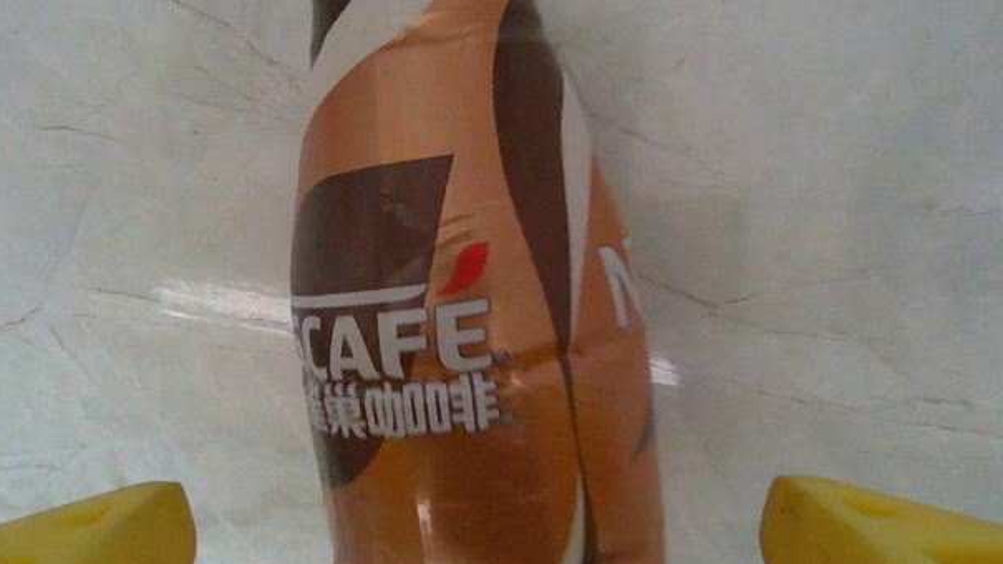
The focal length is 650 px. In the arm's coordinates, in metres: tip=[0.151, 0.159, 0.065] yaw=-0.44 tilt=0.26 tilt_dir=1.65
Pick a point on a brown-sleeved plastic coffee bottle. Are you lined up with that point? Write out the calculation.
Brown-sleeved plastic coffee bottle: pixel (441, 334)
Spot straight below the gripper: (475, 513)
Gap right in the image ≈ -0.004 m
Gap up in the image ≈ 0.028 m
Image right, in the arm's axes = (cos(yaw), sin(yaw)) = (cos(-0.44), sin(-0.44)) = (0.905, -0.426)
Image up, in the arm's axes = (-sin(yaw), cos(yaw)) = (0.426, 0.905)
Move = gap right × image right + gap up × image up = -0.004 × (0.905, -0.426) + 0.028 × (0.426, 0.905) = (0.008, 0.027) m
New position = tip + move = (0.151, 0.159) + (0.008, 0.027) = (0.159, 0.186) m
Length of the move = √(0.008² + 0.027²) = 0.028 m
Lined up (within 0.02 m)? 0.028 ≥ 0.02, so no
